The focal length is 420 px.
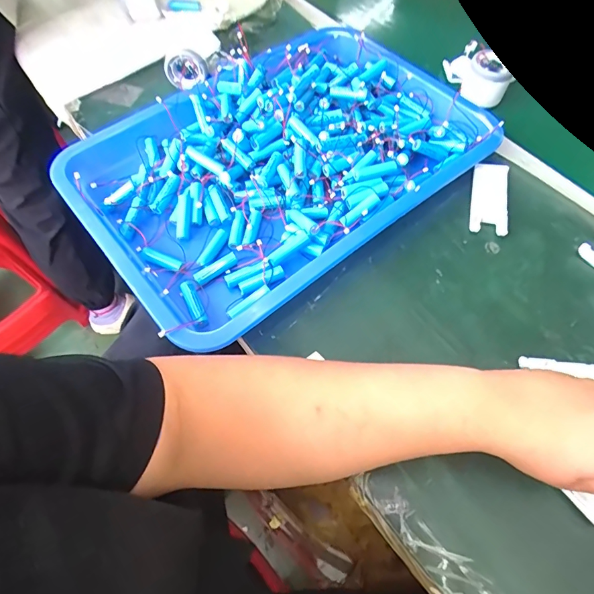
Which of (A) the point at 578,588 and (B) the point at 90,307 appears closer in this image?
(A) the point at 578,588

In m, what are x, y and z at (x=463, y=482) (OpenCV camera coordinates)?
(0.142, 0.158, 0.355)

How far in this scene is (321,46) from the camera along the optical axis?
582 mm

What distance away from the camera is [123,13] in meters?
0.61

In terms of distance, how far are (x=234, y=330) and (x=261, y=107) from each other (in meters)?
0.29

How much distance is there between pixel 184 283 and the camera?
1.397 feet

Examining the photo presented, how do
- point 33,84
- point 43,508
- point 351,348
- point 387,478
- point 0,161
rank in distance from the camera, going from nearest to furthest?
1. point 43,508
2. point 387,478
3. point 351,348
4. point 33,84
5. point 0,161

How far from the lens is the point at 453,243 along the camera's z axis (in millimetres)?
472

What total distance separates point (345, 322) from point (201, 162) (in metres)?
0.25

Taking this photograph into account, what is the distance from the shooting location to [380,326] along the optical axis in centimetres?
42.6

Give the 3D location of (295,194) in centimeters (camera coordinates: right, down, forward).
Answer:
(-0.2, -11.5, 47.0)

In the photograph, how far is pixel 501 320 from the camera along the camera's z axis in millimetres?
421

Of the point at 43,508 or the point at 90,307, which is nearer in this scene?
the point at 43,508

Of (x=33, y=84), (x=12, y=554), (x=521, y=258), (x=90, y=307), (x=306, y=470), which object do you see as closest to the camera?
(x=12, y=554)

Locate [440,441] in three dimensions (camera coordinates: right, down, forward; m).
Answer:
(0.106, 0.107, 0.308)

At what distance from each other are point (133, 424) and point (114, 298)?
935 millimetres

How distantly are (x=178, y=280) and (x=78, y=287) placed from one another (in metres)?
0.71

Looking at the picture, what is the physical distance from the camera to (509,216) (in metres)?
0.48

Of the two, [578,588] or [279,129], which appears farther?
[279,129]

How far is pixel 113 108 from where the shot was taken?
571 millimetres

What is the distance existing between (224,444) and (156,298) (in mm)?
180

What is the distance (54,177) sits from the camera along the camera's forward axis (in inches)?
18.62

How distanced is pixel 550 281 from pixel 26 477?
1.581ft
